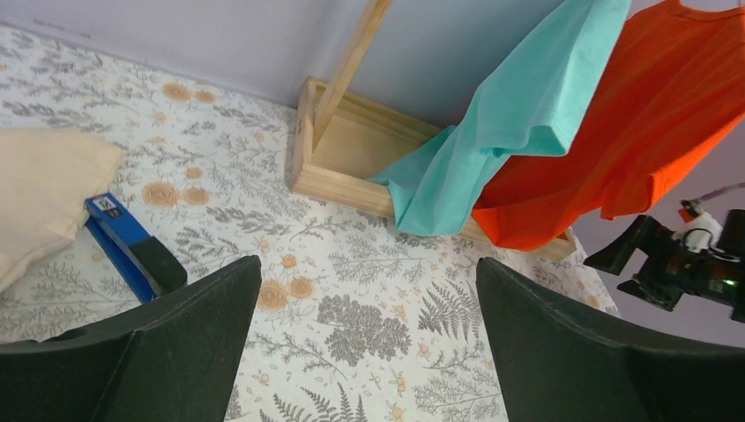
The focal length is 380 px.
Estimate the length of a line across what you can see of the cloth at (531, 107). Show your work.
Actual span ~ 36.2 cm
Opposite edges: (399, 230), (623, 22)
Apparent span = sqrt((623 - 399)**2 + (230 - 22)**2) = 306 px
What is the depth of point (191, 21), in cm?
54.6
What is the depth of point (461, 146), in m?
0.47
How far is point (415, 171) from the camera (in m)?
0.69
